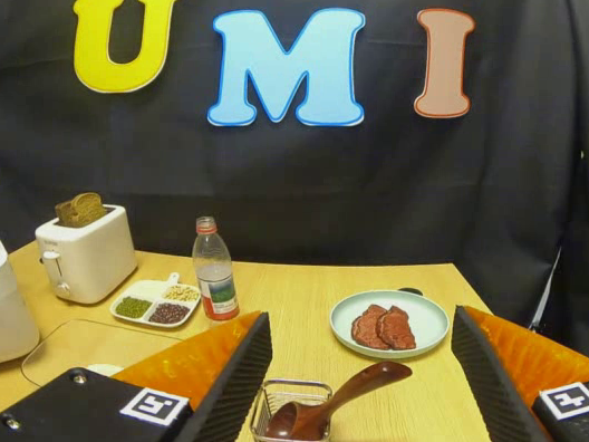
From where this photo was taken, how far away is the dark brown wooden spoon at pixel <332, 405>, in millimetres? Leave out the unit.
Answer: 286
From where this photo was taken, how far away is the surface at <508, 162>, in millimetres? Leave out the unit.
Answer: 733
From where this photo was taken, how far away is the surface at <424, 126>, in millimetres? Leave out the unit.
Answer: 744
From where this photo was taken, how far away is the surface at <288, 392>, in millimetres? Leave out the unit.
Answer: 435
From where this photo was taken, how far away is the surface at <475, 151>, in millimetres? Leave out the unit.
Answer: 752
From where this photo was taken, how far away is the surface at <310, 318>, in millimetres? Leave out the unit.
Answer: 626
